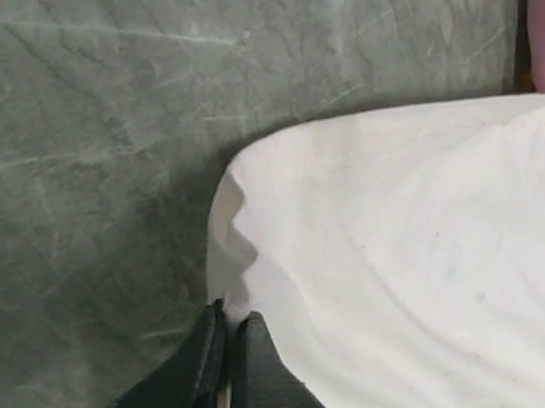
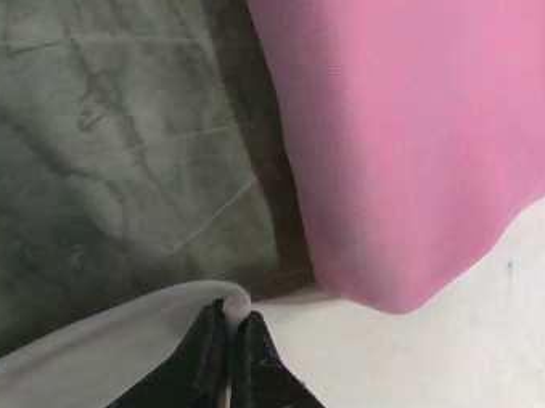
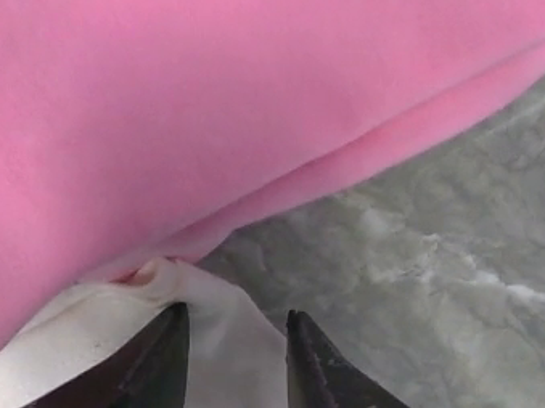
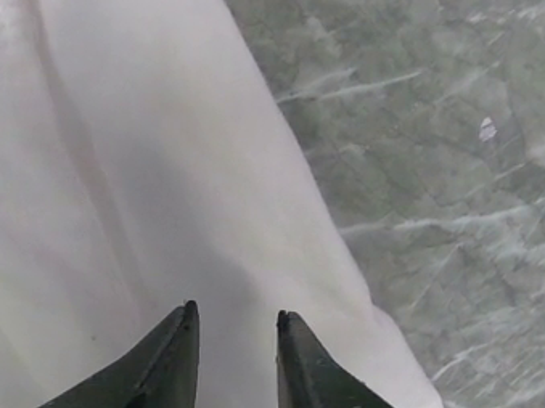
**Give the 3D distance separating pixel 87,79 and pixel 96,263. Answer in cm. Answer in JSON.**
{"result_cm": 4.9}

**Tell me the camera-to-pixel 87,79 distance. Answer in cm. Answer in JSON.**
{"result_cm": 15.3}

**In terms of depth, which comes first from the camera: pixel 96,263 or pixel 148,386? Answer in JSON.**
{"result": "pixel 148,386"}

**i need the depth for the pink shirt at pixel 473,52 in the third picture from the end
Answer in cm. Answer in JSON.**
{"result_cm": 14.7}

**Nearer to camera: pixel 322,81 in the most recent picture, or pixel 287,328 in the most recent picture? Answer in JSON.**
{"result": "pixel 287,328 in the most recent picture"}

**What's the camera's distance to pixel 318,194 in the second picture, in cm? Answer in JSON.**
{"result_cm": 14.6}

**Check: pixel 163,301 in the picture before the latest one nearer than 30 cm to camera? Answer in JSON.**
{"result": true}

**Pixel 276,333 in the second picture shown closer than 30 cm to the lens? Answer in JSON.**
{"result": true}

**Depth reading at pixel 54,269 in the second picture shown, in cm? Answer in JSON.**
{"result_cm": 14.5}

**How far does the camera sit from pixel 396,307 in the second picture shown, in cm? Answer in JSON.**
{"result_cm": 15.3}

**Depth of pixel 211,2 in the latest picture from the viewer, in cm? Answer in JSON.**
{"result_cm": 15.7}

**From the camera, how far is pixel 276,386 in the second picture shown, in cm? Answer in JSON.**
{"result_cm": 9.5}

